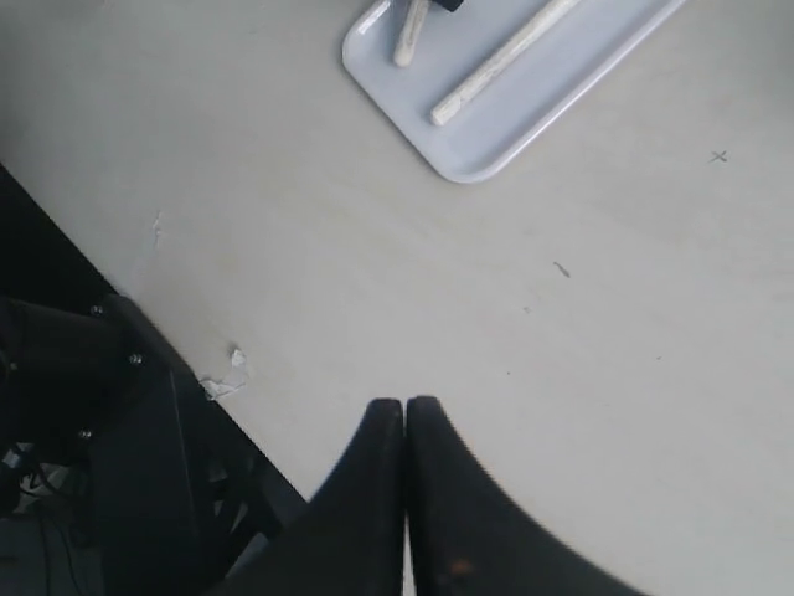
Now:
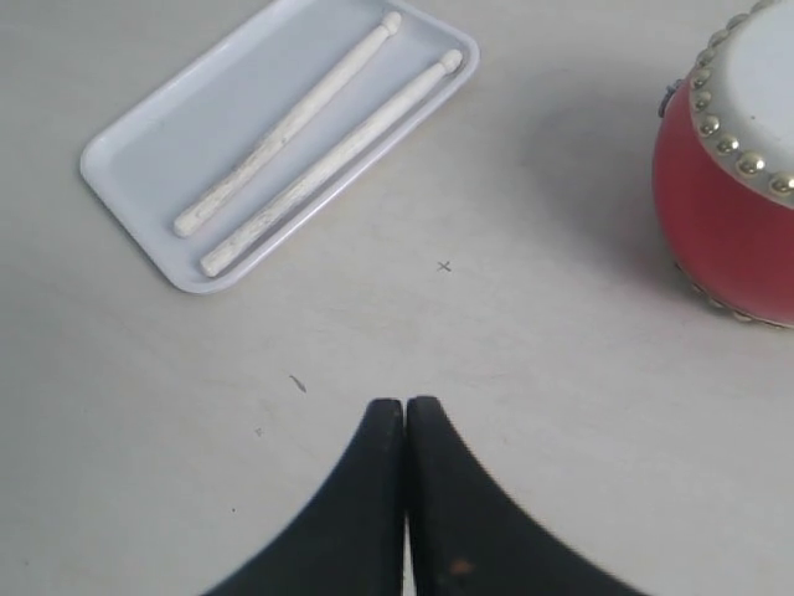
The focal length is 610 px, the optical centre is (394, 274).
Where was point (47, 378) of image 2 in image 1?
[339, 252]
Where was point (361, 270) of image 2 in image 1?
[624, 160]
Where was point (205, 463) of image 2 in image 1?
[480, 332]
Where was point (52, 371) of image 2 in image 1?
[343, 247]
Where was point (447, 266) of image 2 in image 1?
[722, 156]
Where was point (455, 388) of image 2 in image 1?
[727, 281]
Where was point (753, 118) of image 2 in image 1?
out of view
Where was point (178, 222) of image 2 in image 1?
[434, 113]
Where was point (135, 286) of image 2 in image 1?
[403, 174]
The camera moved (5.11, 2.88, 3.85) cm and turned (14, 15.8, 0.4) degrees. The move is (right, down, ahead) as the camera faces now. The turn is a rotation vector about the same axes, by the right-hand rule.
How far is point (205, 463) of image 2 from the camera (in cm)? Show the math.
Match in image 1: (480, 332)
Lens distortion: small
Corrected for the turn = (480, 332) rotated by (-14, -15.8, -0.4) degrees = (311, 490)
Disparity in x = 311 - 205 = 106 px
Pixels from centre = 311 - 394 = -83 px
Depth = (focal length * move right - pixels from centre * move ahead) / disparity = (610 * 5.11 - (-83) * 3.85) / 106 = (3117.1 - (-319.55)) / 106 = 3436.65 / 106 = 32.4 cm
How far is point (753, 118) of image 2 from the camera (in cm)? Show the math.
Match in image 1: out of view, so can't triangulate
Estimated depth: about 23.2 cm
